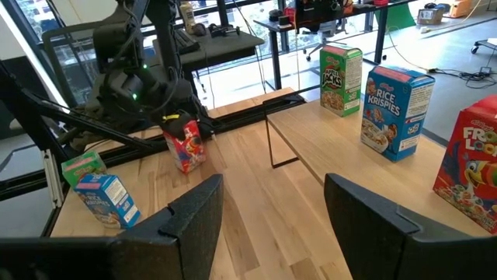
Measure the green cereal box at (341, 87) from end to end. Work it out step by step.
Real span ≈ 13.3 cm
Opposite edges: (341, 44), (341, 116)
Apparent span = 116 - 44 = 72 px
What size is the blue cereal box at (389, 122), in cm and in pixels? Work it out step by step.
Real span ≈ 12.7 cm
Opposite edges: (381, 153), (404, 68)
Apparent span = √((404 - 381)² + (153 - 68)²) = 88 px
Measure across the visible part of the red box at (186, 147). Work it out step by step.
Real span ≈ 8.0 cm
Opposite edges: (172, 153), (201, 141)
Apparent span = √((201 - 172)² + (153 - 141)²) = 31 px
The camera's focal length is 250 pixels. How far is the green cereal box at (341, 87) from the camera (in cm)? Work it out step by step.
Distance = focal length × real span / apparent span = 250 × 13.3 / 72 = 46.2 cm
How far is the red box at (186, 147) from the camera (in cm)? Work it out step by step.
Distance = focal length × real span / apparent span = 250 × 8.0 / 31 = 64.5 cm
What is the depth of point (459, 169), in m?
0.275
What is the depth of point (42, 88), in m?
2.971
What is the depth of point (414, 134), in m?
0.351
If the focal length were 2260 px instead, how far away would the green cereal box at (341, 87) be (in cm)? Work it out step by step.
Distance = focal length × real span / apparent span = 2260 × 13.3 / 72 = 417.5 cm
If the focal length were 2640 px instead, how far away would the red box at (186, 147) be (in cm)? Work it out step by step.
Distance = focal length × real span / apparent span = 2640 × 8.0 / 31 = 681.3 cm
